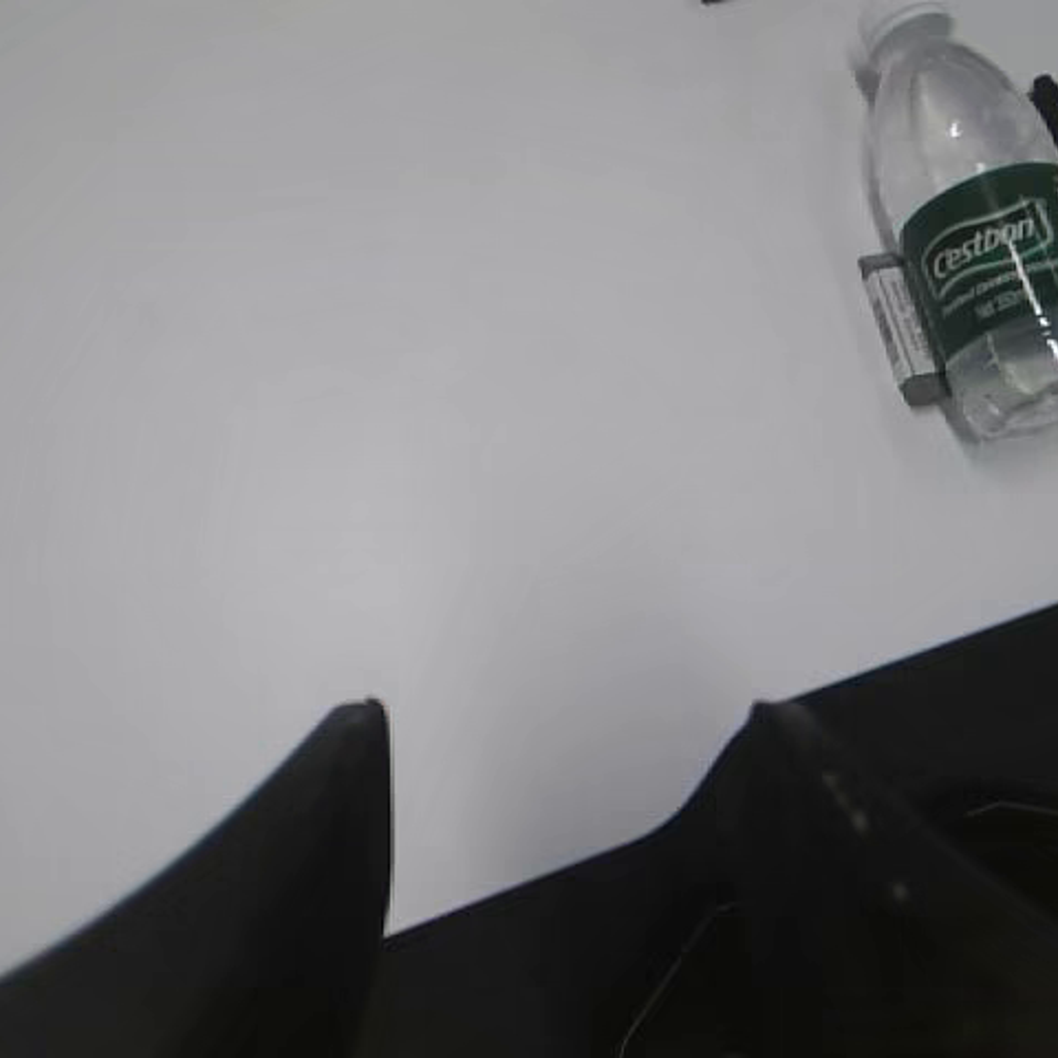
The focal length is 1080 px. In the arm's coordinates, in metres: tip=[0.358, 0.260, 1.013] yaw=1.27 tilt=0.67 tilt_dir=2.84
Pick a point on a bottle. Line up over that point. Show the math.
Bottle: at (1032, 325)
Going straight down, the gripper lands at: (549, 828)
Gap right in the image ≈ 0.152 m
Gap up in the image ≈ 0.155 m
Image right, in the arm's axes = (cos(yaw), sin(yaw)) = (cos(1.27), sin(1.27)) = (0.296, 0.955)
Image up, in the arm's axes = (-sin(yaw), cos(yaw)) = (-0.955, 0.296)
Move = gap right * image right + gap up * image up = 0.152 * (0.296, 0.955) + 0.155 * (-0.955, 0.296) = (-0.103, 0.191) m
Target = tip + move = (0.358, 0.260) + (-0.103, 0.191) = (0.255, 0.451) m
Distance to move = sqrt((-0.103)^2 + 0.191^2) = 0.217 m
Already lined up (within 0.02 m)? 0.217 >= 0.02, so no
